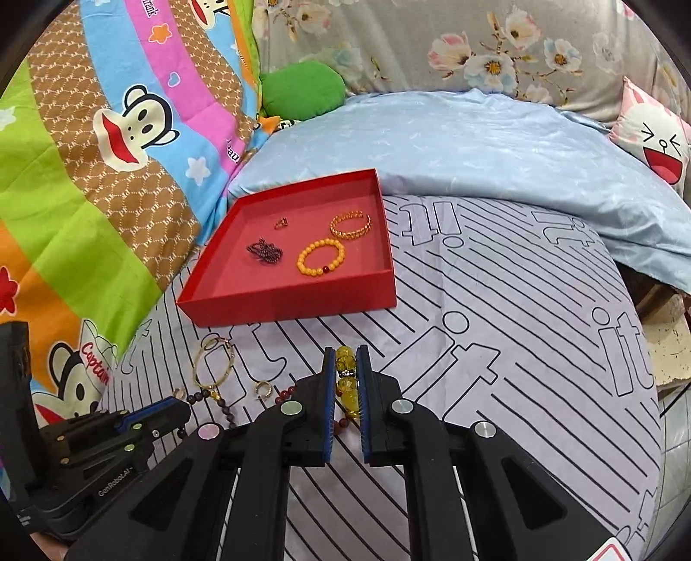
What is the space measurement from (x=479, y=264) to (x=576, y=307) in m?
0.126

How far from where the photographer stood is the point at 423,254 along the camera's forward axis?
0.995 feet

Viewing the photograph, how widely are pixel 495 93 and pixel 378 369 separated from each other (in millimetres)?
1137

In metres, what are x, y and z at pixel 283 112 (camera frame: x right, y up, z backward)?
(-0.232, 0.649, -0.803)

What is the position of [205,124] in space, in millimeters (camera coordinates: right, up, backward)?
(-318, 375, -457)

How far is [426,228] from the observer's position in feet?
1.097

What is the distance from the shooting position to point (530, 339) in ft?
0.660

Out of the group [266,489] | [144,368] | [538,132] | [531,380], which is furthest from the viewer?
[538,132]

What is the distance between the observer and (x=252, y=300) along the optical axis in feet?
0.831

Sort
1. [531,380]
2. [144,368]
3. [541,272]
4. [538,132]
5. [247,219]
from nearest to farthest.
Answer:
[531,380], [541,272], [144,368], [247,219], [538,132]

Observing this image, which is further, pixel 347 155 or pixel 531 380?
pixel 347 155

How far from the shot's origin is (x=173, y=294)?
0.352m

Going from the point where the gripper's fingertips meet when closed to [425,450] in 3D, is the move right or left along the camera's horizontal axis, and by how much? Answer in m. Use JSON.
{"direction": "right", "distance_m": 0.018}

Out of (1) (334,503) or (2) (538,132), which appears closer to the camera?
(1) (334,503)

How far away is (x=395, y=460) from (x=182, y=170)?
536 millimetres

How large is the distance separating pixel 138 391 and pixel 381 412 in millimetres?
335

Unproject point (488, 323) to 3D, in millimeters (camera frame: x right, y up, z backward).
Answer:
(132, -31, -224)

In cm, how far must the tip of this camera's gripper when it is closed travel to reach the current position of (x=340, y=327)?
12.9

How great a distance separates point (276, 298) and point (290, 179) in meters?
0.297

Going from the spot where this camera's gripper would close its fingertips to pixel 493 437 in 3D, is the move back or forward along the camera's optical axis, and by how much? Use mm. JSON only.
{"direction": "back", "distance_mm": 74}

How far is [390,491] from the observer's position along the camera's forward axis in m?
0.151

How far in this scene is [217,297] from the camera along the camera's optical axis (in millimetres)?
250

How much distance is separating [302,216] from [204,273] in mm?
181

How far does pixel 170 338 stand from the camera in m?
0.294

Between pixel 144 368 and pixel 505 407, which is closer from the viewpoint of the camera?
pixel 505 407

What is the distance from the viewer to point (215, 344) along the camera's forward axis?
0.275 meters

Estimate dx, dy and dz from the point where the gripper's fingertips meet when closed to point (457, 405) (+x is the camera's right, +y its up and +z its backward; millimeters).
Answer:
(85, -54, -54)
